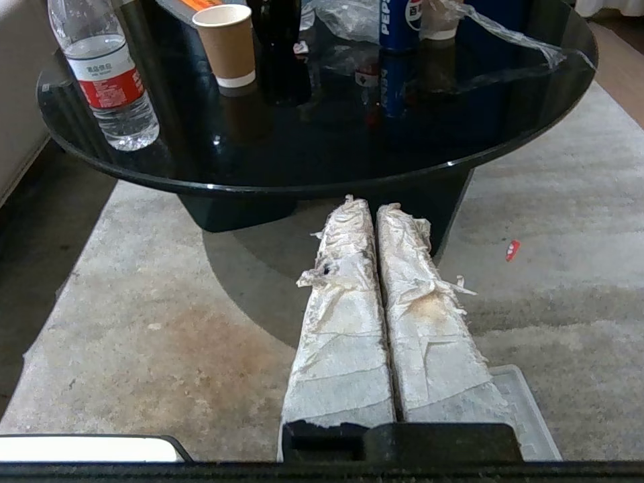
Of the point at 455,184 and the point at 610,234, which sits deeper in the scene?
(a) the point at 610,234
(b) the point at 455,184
a
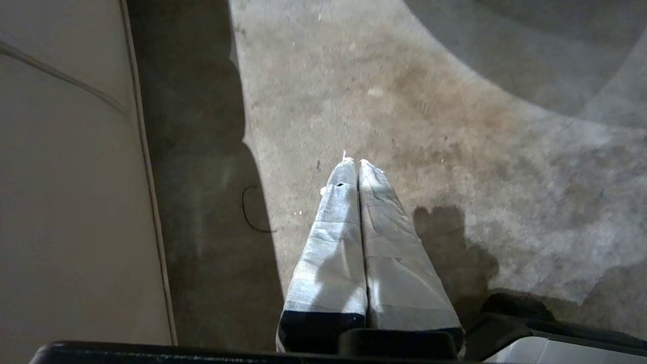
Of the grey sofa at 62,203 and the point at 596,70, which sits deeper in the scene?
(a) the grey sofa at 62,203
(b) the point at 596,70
b
